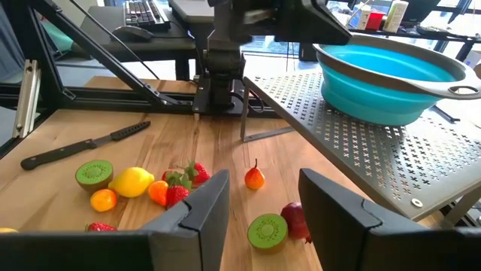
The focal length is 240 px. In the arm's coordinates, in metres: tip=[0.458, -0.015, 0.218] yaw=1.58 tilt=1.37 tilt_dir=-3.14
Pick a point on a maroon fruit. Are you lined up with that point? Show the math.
Maroon fruit: pixel (296, 220)
Going straight down, the gripper lands: below the picture
Error right in the picture ~ 0.066 m
Error up in the picture ~ 0.123 m
Picture right, in the arm's axes = (cos(yaw), sin(yaw)) = (cos(1.58), sin(1.58)) = (-0.009, 1.000)
Picture up, in the arm's axes = (-sin(yaw), cos(yaw)) = (-1.000, -0.009)
Move = error right * picture right + error up * picture up = 0.066 * (-0.009, 1.000) + 0.123 * (-1.000, -0.009) = (-0.124, 0.065) m
Goal = tip + move = (0.458, -0.015) + (-0.124, 0.065) = (0.334, 0.050) m
Length of the move = sqrt((-0.124)**2 + 0.065**2) = 0.140 m
Lined up (within 0.02 m)? 0.140 >= 0.02, so no
